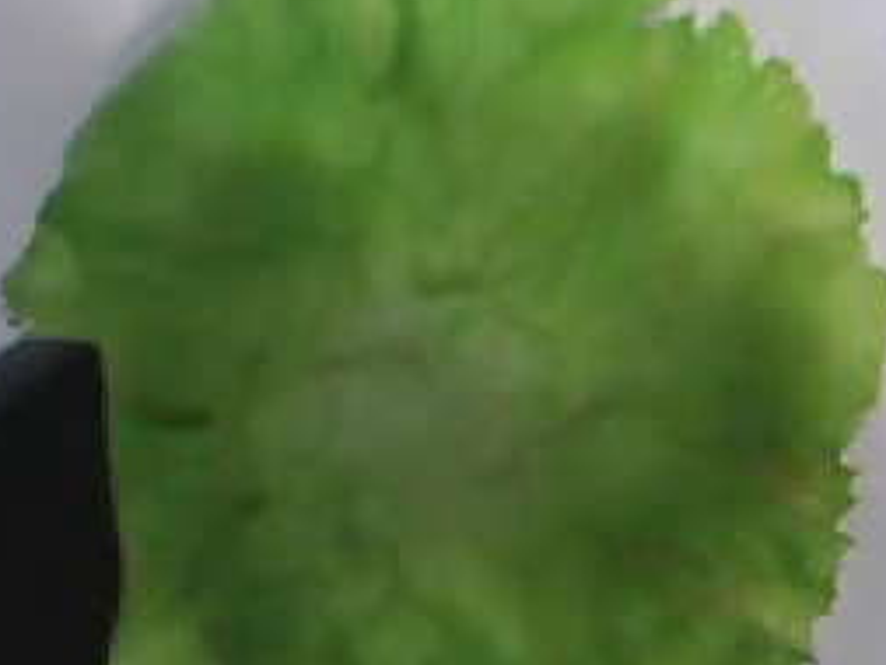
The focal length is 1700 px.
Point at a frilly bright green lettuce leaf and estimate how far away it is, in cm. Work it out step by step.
Pixel: (478, 295)
Opposite edges: (10, 298), (849, 478)
Size in the image = sqrt((849 - 10)**2 + (478 - 298)**2) = 858 px
Real size ~ 11.2 cm
Depth = focal length * real size / size in the image = 1700 * 11.2 / 858 = 22.2 cm
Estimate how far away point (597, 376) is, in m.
0.22
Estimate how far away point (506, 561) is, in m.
0.22
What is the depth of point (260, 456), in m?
0.22
